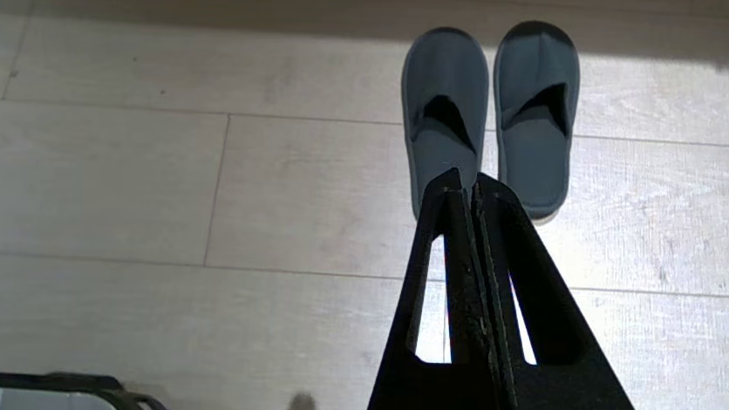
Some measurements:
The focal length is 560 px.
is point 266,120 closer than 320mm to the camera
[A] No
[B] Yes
[A]
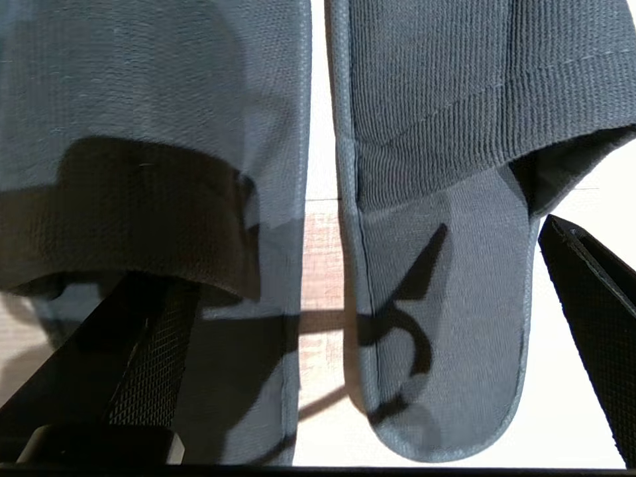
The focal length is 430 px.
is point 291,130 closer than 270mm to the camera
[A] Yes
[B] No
[A]
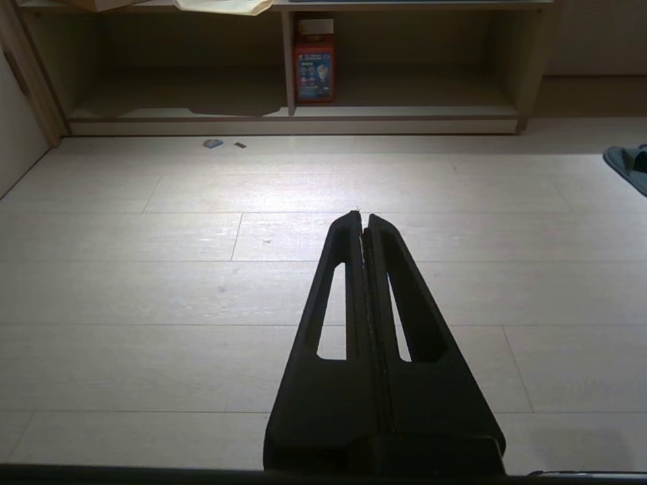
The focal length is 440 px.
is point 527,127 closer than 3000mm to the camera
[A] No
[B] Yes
[B]
